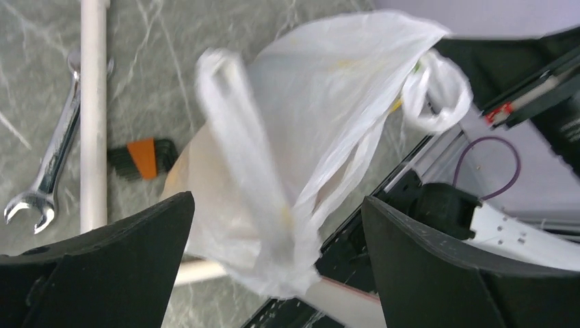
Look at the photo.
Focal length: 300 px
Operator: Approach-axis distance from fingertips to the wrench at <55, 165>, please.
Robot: 0.13 metres more.
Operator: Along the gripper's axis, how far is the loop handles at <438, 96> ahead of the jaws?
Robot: That'd be 0.12 metres.
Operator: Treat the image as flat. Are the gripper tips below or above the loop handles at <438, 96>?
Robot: In the image, the gripper tips are below the loop handles at <438, 96>.
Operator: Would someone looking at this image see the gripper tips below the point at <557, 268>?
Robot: No.
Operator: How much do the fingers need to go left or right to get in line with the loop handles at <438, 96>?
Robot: Looks like 0.13 metres to the right.
